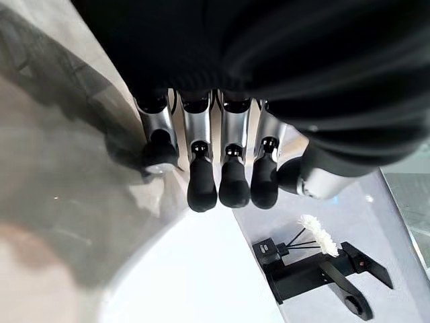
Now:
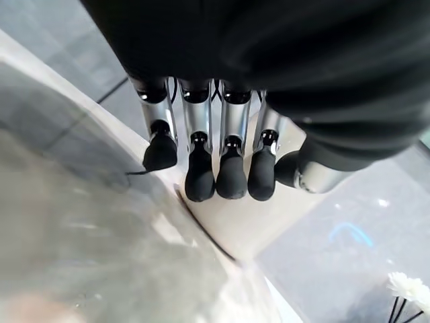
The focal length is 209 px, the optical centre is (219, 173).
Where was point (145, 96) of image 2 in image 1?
on the gripper
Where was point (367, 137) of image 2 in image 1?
on the gripper
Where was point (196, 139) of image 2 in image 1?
moved
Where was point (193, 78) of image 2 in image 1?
on the gripper
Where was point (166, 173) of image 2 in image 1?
hidden
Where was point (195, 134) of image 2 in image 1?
moved
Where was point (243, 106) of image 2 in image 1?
moved
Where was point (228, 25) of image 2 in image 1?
on the gripper
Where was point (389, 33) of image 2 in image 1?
on the gripper
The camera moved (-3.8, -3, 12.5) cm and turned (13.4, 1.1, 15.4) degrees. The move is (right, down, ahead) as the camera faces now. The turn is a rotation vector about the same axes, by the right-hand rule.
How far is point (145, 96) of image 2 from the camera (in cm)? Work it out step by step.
Same point in image 1: it moves with the camera, so can't triangulate
Depth by eye ≈ 11.6 cm
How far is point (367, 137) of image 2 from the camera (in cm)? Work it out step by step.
Same point in image 1: it moves with the camera, so can't triangulate
Depth by eye ≈ 6.3 cm
